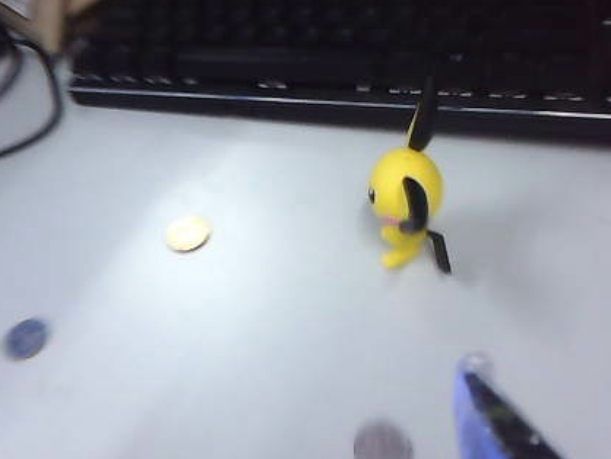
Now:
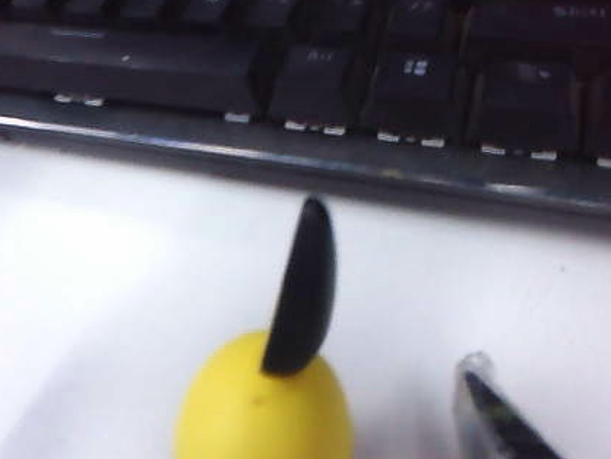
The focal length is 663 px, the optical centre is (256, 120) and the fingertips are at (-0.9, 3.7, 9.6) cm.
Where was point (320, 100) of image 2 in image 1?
[409, 74]
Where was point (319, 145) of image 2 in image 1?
[408, 99]
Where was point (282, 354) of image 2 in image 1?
[417, 140]
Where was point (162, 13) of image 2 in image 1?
[319, 39]
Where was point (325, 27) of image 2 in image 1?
[407, 42]
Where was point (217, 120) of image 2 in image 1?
[352, 90]
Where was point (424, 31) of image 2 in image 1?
[459, 42]
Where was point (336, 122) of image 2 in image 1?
[416, 87]
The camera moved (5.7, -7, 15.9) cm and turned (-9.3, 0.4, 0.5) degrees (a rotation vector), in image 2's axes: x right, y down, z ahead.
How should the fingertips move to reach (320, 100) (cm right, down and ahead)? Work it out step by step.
In image 1: (409, 74)
Lens distortion: small
Without the rotation = (409, 74) rotated by (9.3, -0.4, -0.5) degrees = (407, -38)
Parallax in y = -38 - 100 = -138 px
Pixels from centre = -38 - 120 = -158 px
Depth = (focal length × move down - pixels from centre × move ahead) / parallax = (663 × (-7) - (-158) × 15.9) / (-138) = (-4641 - (-2512.2)) / (-138) = -2128.8 / (-138) = 15.4 cm
Right of the camera = (x - centre x) × depth / focal length = (320 - 256) × 15.4 / 663 = 1.5 cm
Down from the camera = (y - centre y) × depth / focal length = (100 - 120) × 15.4 / 663 = -0.5 cm
Offset = (right, down, depth) - fingertips = (1.5, -0.5, 15.4) - (-0.9, 3.7, 9.6) = (2.4, -4.2, 5.8) cm
If I closed now, would that point be between the fingertips? no
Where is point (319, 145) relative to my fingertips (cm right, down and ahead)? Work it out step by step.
In image 1: (408, 99)
Lens distortion: small
Without the rotation = (408, 99) rotated by (9.3, -0.4, -0.5) degrees = (405, -11)
Parallax in y = -11 - 145 = -156 px
Pixels from centre = -11 - 120 = -131 px
Depth = (focal length × move down - pixels from centre × move ahead) / parallax = (663 × (-7) - (-131) × 15.9) / (-156) = (-4641 - (-2082.9)) / (-156) = -2558.1 / (-156) = 16.4 cm
Right of the camera = (x - centre x) × depth / focal length = (319 - 256) × 16.4 / 663 = 1.6 cm
Down from the camera = (y - centre y) × depth / focal length = (145 - 120) × 16.4 / 663 = 0.6 cm
Offset = (right, down, depth) - fingertips = (1.6, 0.6, 16.4) - (-0.9, 3.7, 9.6) = (2.5, -3.1, 6.8) cm
If I closed now, would that point be between the fingertips? no
